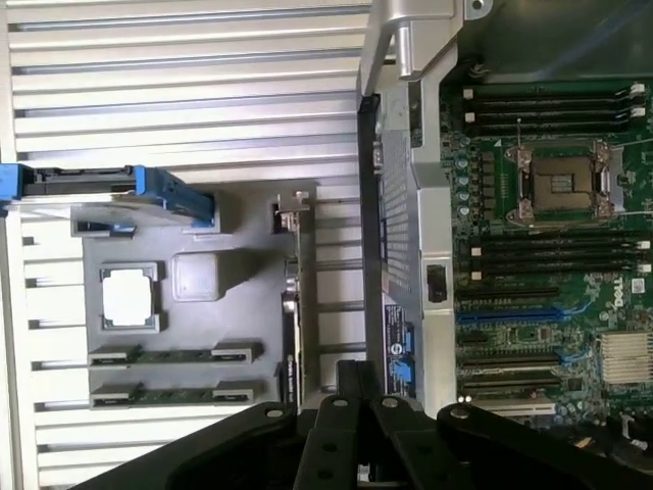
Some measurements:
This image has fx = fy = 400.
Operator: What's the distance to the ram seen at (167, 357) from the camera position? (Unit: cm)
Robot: 36.2
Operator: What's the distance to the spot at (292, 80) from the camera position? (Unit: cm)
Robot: 37.7
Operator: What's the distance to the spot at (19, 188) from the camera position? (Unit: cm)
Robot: 21.9
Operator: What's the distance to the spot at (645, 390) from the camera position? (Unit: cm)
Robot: 36.1
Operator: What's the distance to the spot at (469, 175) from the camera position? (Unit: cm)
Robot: 35.7
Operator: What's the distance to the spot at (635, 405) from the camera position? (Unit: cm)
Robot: 36.1
